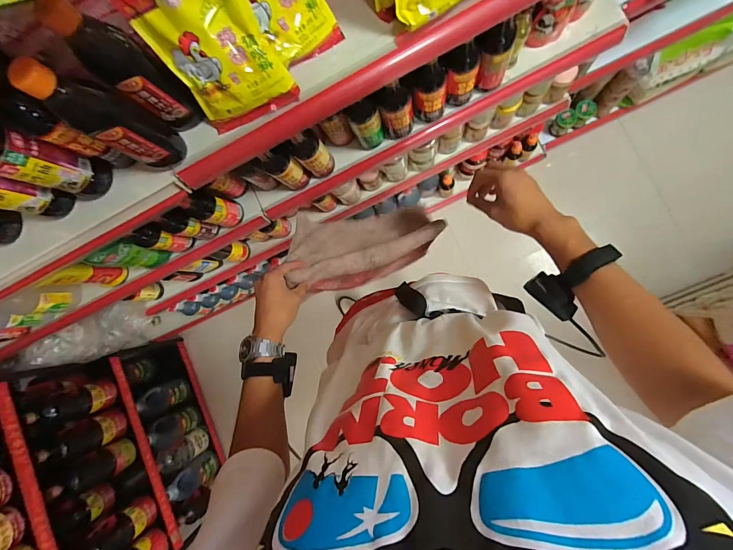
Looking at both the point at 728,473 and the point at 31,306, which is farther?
the point at 31,306

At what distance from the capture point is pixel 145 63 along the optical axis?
1.461 ft

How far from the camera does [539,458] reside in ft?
0.654

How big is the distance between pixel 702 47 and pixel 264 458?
5.733 feet

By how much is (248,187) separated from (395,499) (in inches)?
32.16

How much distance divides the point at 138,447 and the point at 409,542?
151.4cm

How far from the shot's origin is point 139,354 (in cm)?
163.9

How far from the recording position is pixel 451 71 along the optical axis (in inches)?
25.72

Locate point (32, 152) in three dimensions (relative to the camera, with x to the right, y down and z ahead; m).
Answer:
(-0.448, -0.164, 0.462)

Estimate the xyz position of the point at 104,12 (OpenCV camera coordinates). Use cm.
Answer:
(-31.0, -31.1, 40.8)

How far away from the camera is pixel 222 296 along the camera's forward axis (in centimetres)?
140.0

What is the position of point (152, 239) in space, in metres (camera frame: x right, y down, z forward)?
(-0.475, -0.078, 0.766)

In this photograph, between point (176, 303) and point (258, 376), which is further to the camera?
point (176, 303)

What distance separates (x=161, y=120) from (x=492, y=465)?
600 millimetres

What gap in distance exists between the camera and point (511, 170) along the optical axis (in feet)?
1.634

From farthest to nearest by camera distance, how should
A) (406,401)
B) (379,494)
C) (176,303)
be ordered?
1. (176,303)
2. (406,401)
3. (379,494)

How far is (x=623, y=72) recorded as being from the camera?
1.133 m

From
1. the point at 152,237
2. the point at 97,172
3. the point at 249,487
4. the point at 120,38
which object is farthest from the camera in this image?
the point at 152,237

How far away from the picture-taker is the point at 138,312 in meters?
1.226

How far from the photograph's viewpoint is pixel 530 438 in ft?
0.696

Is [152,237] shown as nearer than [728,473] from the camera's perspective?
No

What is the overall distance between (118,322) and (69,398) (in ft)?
1.035

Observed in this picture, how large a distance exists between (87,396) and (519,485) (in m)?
1.524
